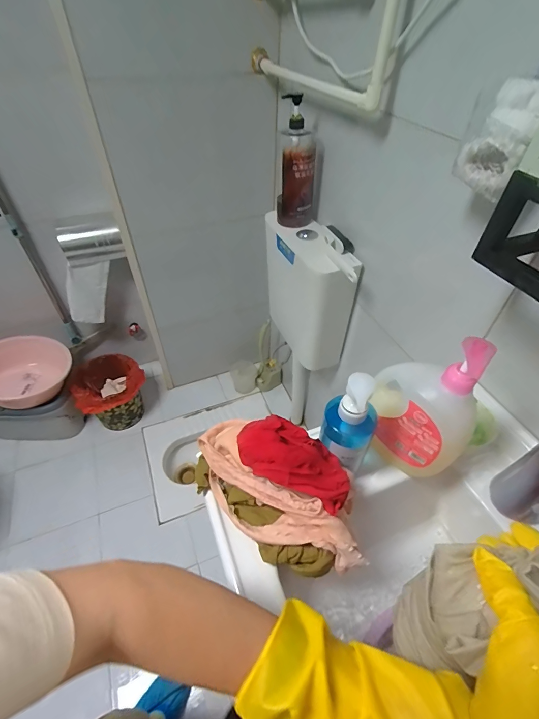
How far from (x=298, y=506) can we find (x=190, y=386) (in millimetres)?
1472

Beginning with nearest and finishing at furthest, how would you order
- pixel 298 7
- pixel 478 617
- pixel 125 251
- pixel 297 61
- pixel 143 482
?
pixel 478 617
pixel 298 7
pixel 297 61
pixel 125 251
pixel 143 482

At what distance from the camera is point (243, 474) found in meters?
0.439

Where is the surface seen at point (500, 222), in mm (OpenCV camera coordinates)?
(261, -155, 390)

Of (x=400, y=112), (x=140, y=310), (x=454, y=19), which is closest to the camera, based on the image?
(x=454, y=19)

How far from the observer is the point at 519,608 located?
0.219m

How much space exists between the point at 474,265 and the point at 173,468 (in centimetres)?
134.9

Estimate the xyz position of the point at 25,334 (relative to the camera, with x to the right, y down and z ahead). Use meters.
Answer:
(-1.085, -0.110, 1.531)

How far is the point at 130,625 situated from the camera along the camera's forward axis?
0.794 ft

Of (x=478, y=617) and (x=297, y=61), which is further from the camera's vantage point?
(x=297, y=61)

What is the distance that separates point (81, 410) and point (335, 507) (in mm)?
1354

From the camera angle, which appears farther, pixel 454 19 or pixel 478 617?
pixel 454 19

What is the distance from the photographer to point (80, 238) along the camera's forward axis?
4.293 ft

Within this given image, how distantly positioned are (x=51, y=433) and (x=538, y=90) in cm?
186.6

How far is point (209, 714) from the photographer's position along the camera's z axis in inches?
39.00

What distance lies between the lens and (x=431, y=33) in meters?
0.539

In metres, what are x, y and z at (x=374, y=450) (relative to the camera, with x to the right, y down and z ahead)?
(0.162, 0.140, 0.530)

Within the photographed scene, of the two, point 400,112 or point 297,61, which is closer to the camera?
point 400,112

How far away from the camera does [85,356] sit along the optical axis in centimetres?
182.2

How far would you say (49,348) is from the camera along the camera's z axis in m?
1.562

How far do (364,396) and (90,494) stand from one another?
1.485m

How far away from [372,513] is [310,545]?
0.201 meters

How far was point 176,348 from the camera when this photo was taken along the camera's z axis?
5.947 feet
